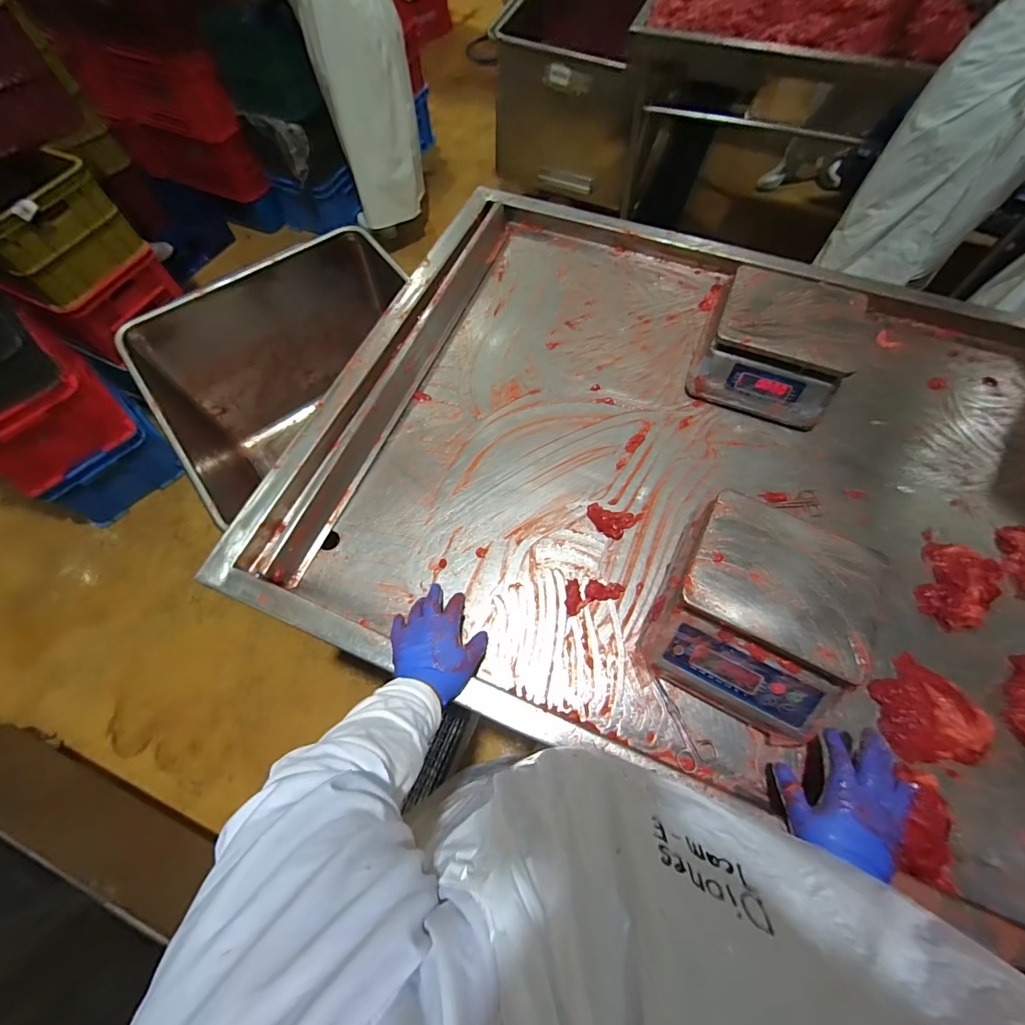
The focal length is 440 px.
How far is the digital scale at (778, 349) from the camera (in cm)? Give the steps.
Edge pixels: (709, 322), (856, 367)
Real span ≈ 27.9 cm
Span in the image = sqrt((856 - 709)^2 + (367 - 322)^2) = 154 px
Depth = focal length * real span / span in the image = 440 * 27.9 / 154 = 79.7 cm
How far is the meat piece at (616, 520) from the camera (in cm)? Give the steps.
Edge pixels: (586, 508), (637, 522)
Real span ≈ 8.8 cm
Span in the image = sqrt((637 - 586)^2 + (522 - 508)^2) = 53 px
Depth = focal length * real span / span in the image = 440 * 8.8 / 53 = 73.1 cm
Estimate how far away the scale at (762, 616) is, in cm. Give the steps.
Edge pixels: (665, 578), (871, 668)
Real span ≈ 30.5 cm
Span in the image = sqrt((871 - 665)^2 + (668 - 578)^2) = 225 px
Depth = focal length * real span / span in the image = 440 * 30.5 / 225 = 59.6 cm
